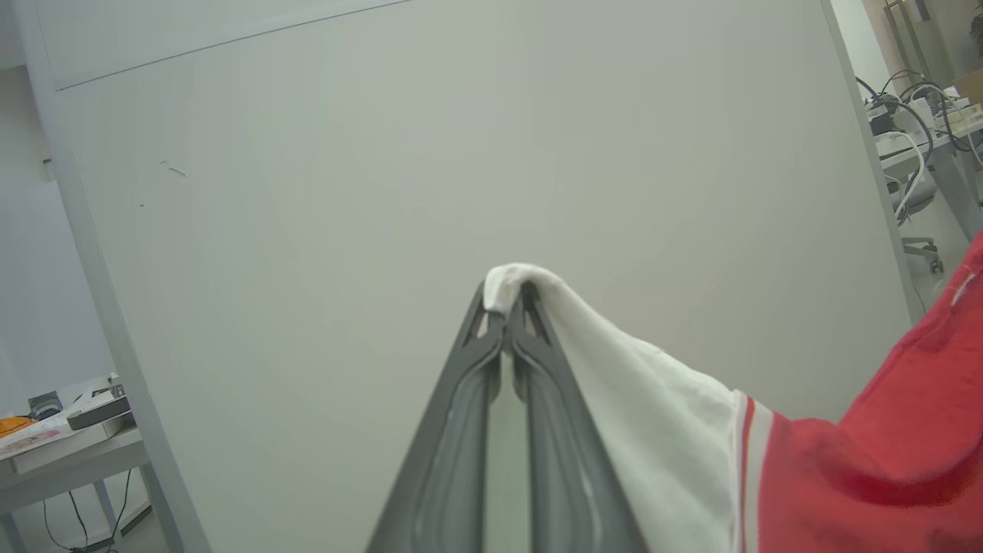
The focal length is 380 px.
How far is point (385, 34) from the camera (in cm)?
52.4
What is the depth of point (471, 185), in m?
0.53
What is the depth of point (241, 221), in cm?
49.3
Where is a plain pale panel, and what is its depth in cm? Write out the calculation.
Pixel: (460, 153)
Opposite edges: (117, 299), (858, 89)
Apparent size = sqrt((858 - 117)^2 + (299 - 89)^2) = 770 px
Actual size: about 116.3 cm
Distance from the camera = focal length * actual size / apparent size = 380 * 116.3 / 770 = 57.4 cm
